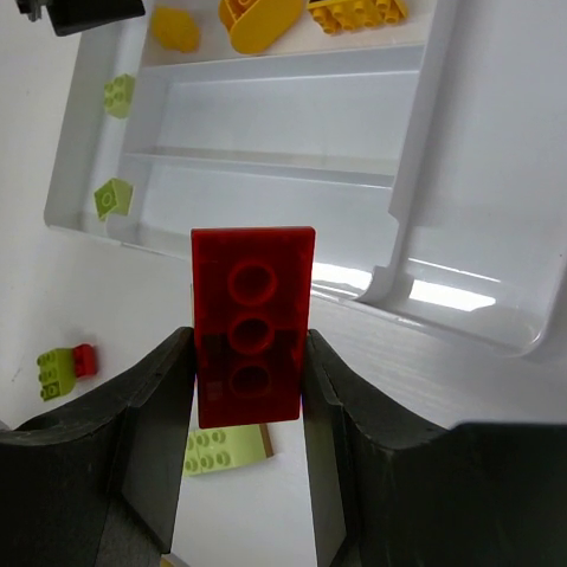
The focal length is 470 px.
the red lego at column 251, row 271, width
3.1 cm

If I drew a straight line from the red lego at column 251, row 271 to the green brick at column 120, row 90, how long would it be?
41.4 cm

